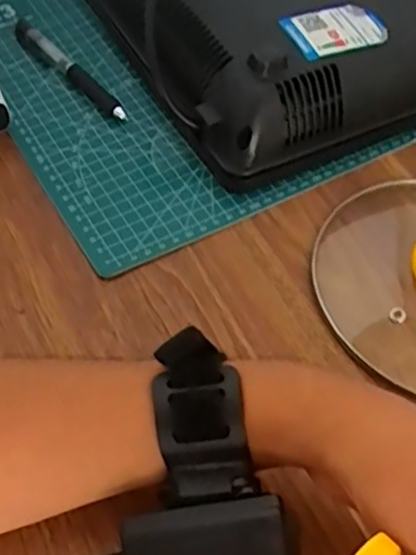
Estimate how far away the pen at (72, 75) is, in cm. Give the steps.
Opposite edges: (15, 26), (126, 121)
Actual size across the view ≈ 10.9 cm
Size in pixels = √((126 - 15)² + (121 - 26)²) = 146 px
Focal length ≈ 670 px
Depth = focal length × actual size / size in pixels = 670 × 10.9 / 146 = 50.0 cm
